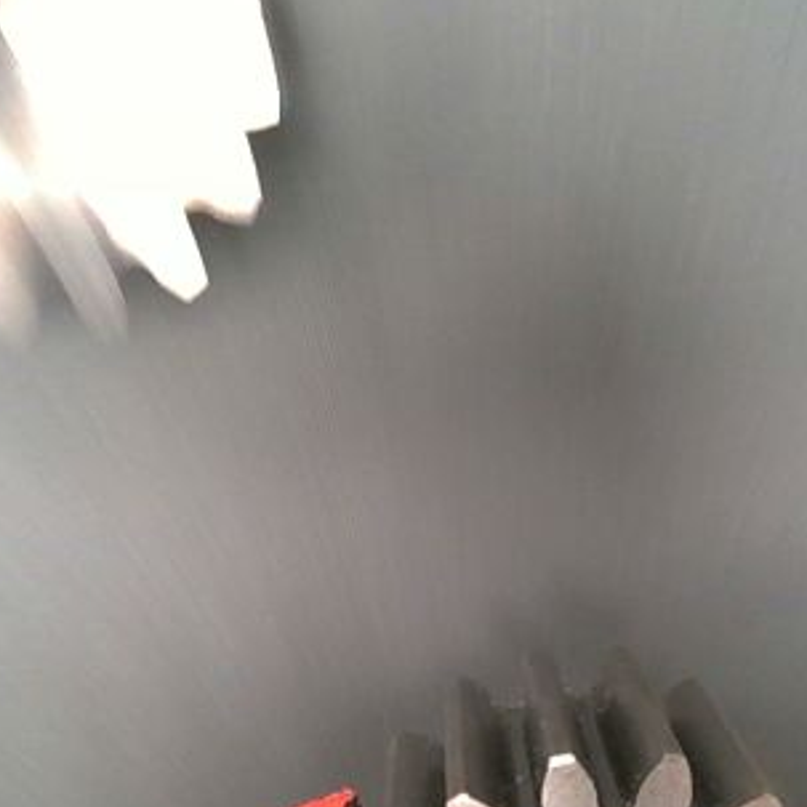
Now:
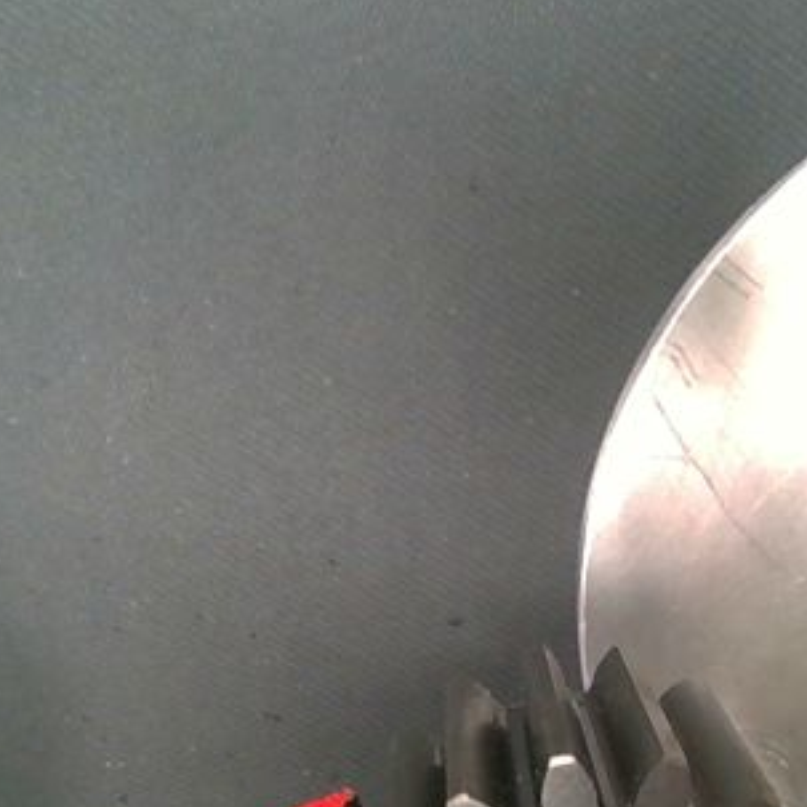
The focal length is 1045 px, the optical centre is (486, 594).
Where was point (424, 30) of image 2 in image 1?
out of view
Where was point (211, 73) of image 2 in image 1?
out of view
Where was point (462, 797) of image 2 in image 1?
on the gripper
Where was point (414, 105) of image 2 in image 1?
out of view
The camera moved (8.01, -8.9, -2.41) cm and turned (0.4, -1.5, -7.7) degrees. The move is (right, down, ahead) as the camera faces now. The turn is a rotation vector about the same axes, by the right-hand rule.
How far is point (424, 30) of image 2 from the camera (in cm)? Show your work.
Same point in image 1: out of view, so can't triangulate
Depth ≈ 11.9 cm
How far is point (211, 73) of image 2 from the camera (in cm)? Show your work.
Same point in image 1: out of view, so can't triangulate
Depth ≈ 12.0 cm
